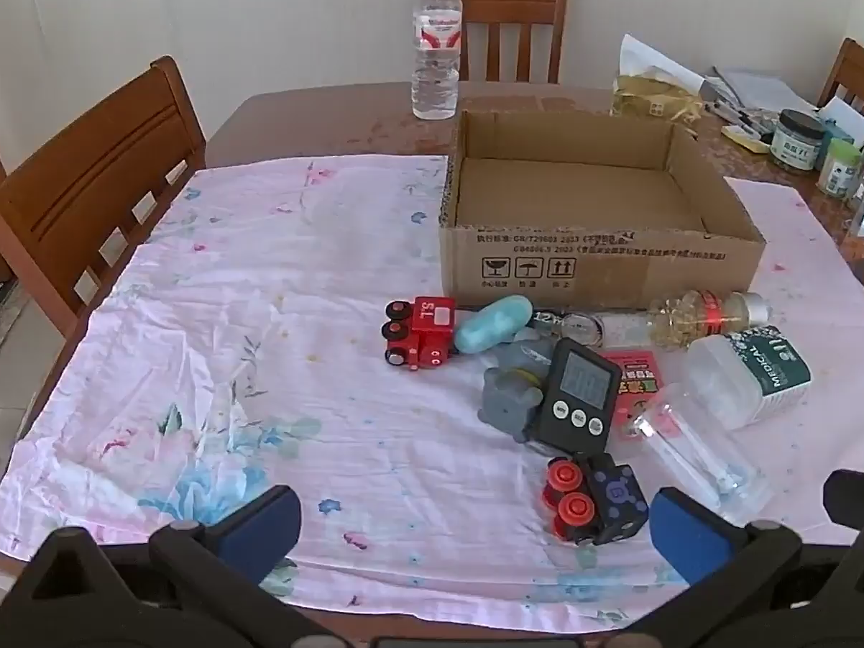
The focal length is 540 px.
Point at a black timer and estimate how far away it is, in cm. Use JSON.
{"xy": [576, 412], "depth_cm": 31.8}
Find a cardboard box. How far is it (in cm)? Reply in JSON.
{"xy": [580, 211], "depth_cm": 49.1}
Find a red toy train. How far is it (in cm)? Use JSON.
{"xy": [416, 331], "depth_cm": 36.1}
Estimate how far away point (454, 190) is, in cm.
42.3
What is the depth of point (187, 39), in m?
1.152
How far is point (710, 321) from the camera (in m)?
0.360
